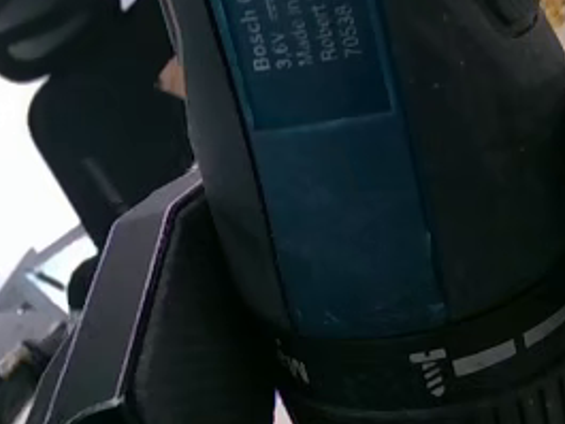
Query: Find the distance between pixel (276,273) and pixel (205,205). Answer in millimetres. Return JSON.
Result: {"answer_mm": 10}
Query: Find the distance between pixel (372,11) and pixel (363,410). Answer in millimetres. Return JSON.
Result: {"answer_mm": 36}
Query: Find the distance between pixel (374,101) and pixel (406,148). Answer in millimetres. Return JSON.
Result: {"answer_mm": 5}
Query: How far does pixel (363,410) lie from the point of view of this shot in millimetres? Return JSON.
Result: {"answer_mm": 77}
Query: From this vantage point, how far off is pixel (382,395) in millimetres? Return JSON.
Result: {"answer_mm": 76}
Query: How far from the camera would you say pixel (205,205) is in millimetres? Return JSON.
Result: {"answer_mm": 80}
